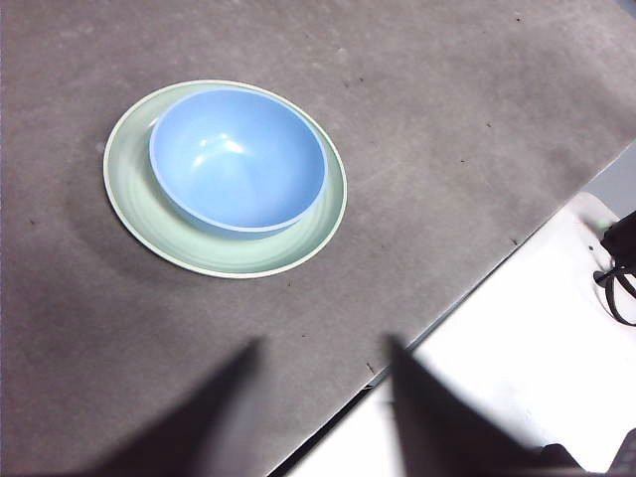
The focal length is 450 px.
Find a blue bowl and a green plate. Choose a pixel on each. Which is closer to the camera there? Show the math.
Blue bowl: at (239, 161), depth ≈ 41.4 cm
Green plate: at (135, 194), depth ≈ 36.3 cm
Depths: 36.3 < 41.4
Closer: green plate
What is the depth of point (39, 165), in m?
0.363
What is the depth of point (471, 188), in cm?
49.8
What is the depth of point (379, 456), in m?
0.332
